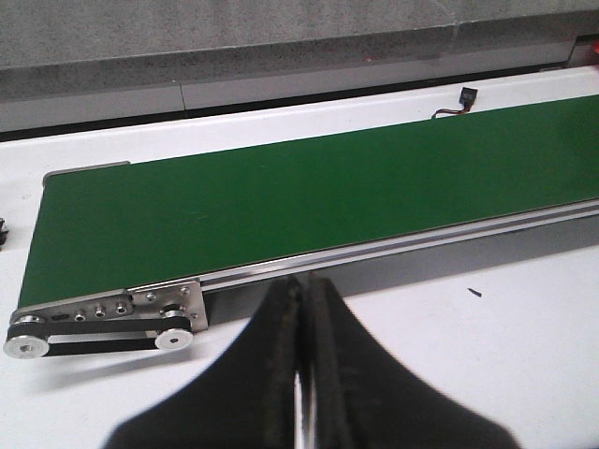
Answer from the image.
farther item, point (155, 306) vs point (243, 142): Point (243, 142)
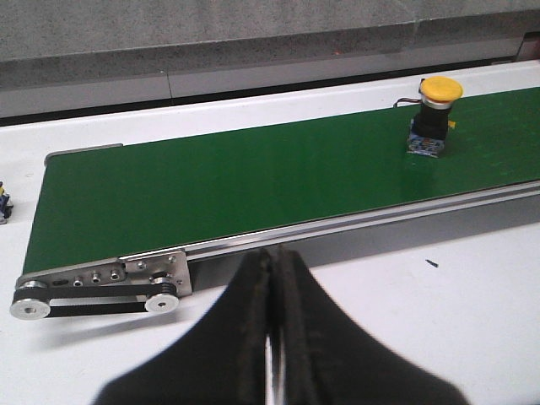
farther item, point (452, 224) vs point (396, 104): Point (396, 104)
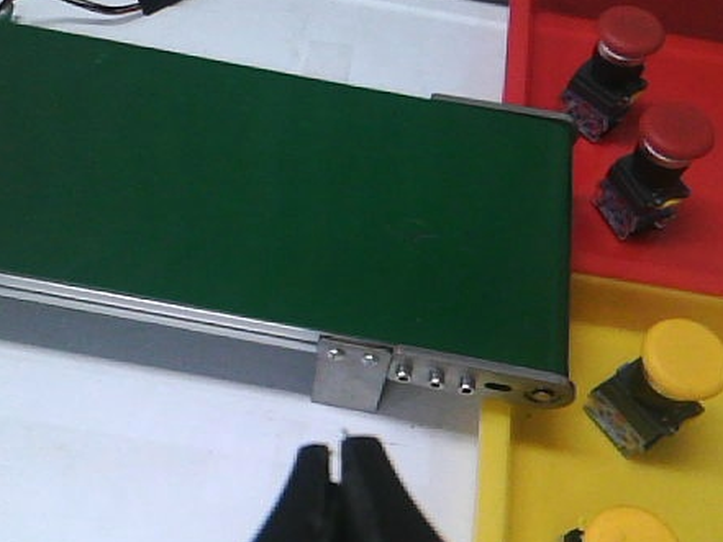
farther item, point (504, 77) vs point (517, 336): Point (504, 77)
